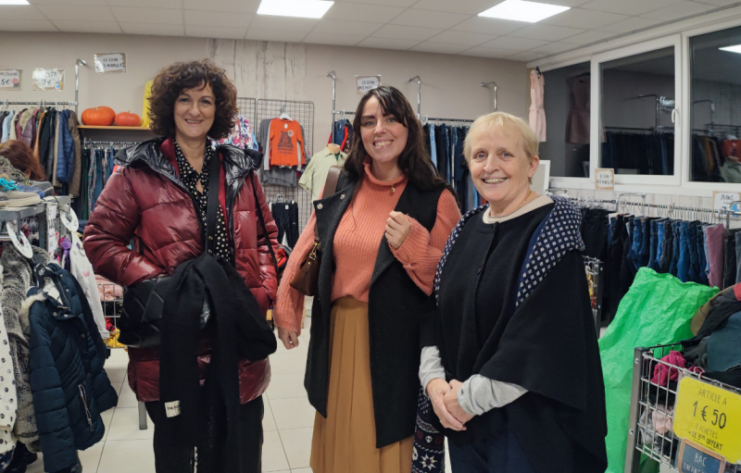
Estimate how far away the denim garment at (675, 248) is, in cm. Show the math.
Edge pixels: (676, 220), (673, 275)
Actual size ≈ 37.4 cm
Size in pixels = √((676 − 673)² + (275 − 220)²) = 55 px
Focal length ≈ 560 px
Distance = focal length × actual size ÷ size in pixels = 560 × 37.4 ÷ 55 = 380.8 cm
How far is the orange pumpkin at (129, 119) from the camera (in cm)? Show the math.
Edge pixels: (114, 118), (141, 119)
Actual size ≈ 26.8 cm
Size in pixels = √((141 − 114)² + (119 − 118)²) = 27 px
Distance = focal length × actual size ÷ size in pixels = 560 × 26.8 ÷ 27 = 555.9 cm
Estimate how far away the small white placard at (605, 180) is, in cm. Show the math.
Edge pixels: (604, 168), (604, 189)
Actual size ≈ 22.6 cm
Size in pixels = 189 − 168 = 21 px
Distance = focal length × actual size ÷ size in pixels = 560 × 22.6 ÷ 21 = 602.7 cm
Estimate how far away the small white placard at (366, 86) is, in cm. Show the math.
Edge pixels: (355, 83), (380, 83)
Actual size ≈ 28.6 cm
Size in pixels = 380 − 355 = 25 px
Distance = focal length × actual size ÷ size in pixels = 560 × 28.6 ÷ 25 = 640.6 cm
